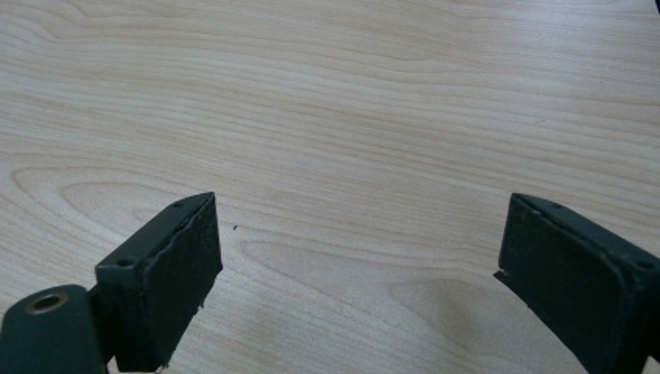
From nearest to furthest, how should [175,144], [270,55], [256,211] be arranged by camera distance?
[256,211], [175,144], [270,55]

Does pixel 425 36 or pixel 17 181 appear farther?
pixel 425 36

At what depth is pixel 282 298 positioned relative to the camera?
0.119m

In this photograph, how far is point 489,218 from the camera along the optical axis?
133 mm

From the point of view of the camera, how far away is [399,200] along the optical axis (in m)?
0.139

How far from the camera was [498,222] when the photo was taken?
0.132 metres

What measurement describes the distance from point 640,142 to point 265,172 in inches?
6.62

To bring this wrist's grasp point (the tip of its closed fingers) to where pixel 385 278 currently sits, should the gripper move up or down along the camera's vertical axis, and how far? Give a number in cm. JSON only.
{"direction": "down", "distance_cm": 2.6}

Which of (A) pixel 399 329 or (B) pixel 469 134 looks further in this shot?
(B) pixel 469 134

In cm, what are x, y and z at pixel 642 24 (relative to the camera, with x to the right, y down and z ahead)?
(18.2, -9.4, 19.6)

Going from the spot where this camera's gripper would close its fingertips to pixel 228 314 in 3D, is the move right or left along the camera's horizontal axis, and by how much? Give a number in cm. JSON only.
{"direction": "left", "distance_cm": 4.4}

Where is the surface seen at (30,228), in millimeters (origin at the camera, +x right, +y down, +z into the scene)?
(-123, 17, 138)

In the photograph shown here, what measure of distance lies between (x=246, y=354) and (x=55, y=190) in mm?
114

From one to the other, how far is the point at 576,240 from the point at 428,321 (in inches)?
2.35

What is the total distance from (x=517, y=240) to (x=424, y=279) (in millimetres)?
43

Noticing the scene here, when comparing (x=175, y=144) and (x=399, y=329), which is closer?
(x=399, y=329)

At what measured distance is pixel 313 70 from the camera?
18.4cm

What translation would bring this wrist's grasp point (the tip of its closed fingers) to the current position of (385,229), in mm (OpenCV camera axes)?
(13, 10, 20)

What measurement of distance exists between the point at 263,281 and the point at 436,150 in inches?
3.65

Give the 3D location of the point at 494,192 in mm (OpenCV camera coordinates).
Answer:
(68, 2, 140)

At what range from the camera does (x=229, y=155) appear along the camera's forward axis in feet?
0.508

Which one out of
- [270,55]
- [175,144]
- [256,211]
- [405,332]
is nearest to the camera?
[405,332]

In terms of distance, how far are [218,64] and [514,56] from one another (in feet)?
0.539

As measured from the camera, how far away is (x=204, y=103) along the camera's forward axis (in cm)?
17.4

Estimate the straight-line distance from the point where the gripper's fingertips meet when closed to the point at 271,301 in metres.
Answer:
0.045

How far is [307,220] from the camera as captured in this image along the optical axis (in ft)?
0.445

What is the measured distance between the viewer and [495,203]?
13.7cm
